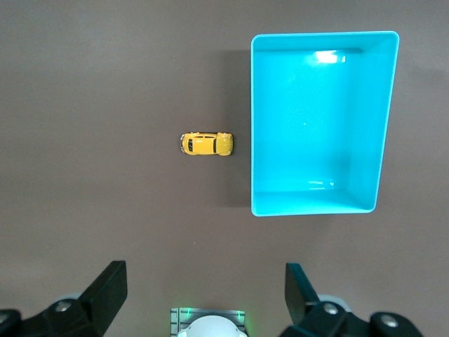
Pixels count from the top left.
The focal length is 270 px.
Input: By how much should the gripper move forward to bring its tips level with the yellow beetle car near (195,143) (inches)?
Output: 15.9 inches
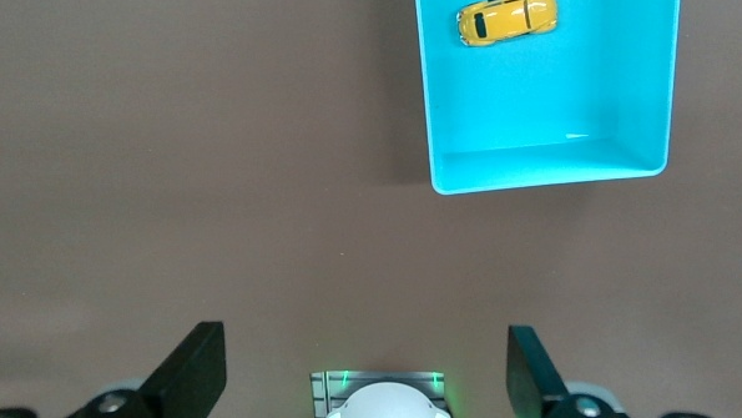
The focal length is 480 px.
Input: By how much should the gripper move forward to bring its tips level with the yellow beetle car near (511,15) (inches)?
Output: 14.3 inches
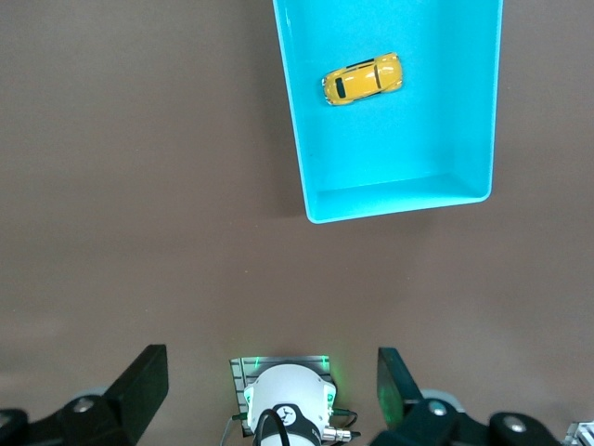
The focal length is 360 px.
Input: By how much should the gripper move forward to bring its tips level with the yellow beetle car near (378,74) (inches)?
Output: 13.1 inches
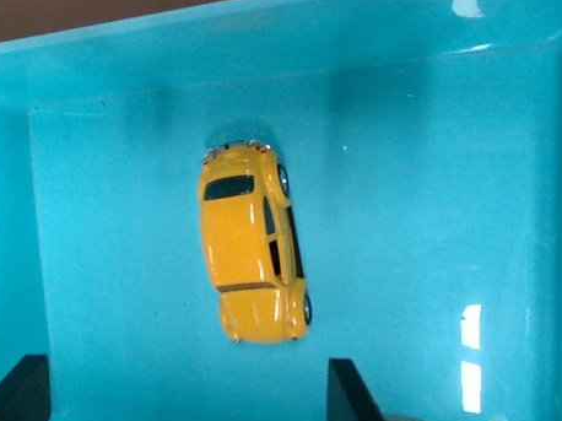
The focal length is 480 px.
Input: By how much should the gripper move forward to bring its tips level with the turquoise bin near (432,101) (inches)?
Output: 2.8 inches
